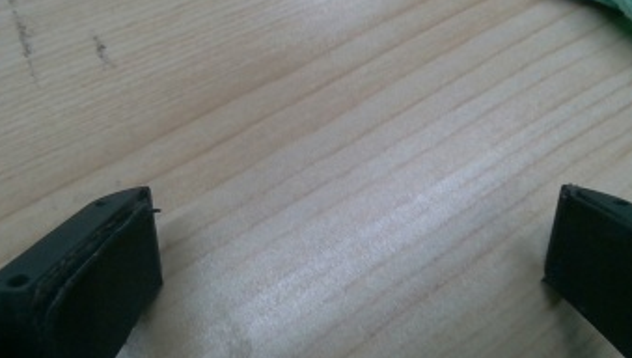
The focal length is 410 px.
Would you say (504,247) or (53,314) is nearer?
(53,314)

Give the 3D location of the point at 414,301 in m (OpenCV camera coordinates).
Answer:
(0.023, 0.028, 0.094)

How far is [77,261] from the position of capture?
61 millimetres

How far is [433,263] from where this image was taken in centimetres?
9.8

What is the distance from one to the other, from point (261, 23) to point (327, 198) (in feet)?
0.218

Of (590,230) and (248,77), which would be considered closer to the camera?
(590,230)

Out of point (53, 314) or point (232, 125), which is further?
point (232, 125)

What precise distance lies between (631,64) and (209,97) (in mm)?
128

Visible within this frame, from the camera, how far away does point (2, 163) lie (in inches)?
4.37

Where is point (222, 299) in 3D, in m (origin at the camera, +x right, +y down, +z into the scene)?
(-0.022, 0.028, 0.094)

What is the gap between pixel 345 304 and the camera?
0.308 ft

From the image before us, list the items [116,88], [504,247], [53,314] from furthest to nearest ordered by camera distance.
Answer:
[116,88] > [504,247] > [53,314]

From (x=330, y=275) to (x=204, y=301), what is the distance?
0.100 ft

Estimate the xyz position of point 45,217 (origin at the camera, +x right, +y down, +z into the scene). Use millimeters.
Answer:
(-71, 10, 104)

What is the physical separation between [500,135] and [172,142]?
0.092 metres

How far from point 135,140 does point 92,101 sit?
0.021 meters

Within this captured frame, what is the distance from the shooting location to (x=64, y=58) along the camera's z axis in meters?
0.127

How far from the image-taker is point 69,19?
0.441 feet

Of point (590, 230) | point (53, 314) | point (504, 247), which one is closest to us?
point (53, 314)

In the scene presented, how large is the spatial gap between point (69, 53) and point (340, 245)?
106mm

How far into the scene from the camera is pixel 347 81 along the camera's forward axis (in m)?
0.122

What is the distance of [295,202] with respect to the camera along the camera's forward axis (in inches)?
4.13

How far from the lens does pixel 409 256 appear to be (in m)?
0.099
